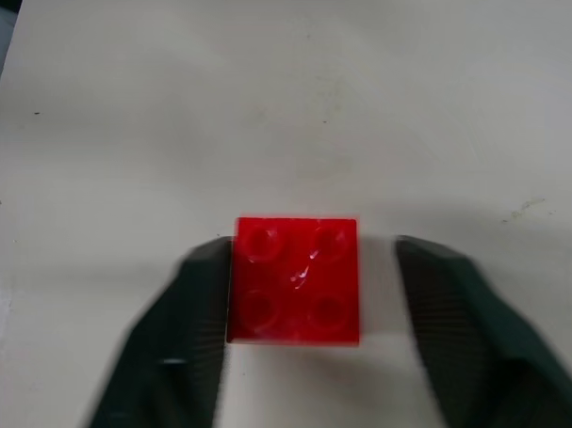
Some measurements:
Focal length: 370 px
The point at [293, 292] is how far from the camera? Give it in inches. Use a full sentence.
In this image, the depth of the point at [293, 292] is roughly 4 in.

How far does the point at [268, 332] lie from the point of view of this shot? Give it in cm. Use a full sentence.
The distance from the camera to the point at [268, 332] is 9 cm.

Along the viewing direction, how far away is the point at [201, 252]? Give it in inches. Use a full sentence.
The point at [201, 252] appears at a camera distance of 3 in.

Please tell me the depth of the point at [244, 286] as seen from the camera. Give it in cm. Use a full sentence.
Measured from the camera, the point at [244, 286] is 9 cm away.

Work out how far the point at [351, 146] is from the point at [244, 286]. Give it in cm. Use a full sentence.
The estimated distance from the point at [244, 286] to the point at [351, 146] is 7 cm.

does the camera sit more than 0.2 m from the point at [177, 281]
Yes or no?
no

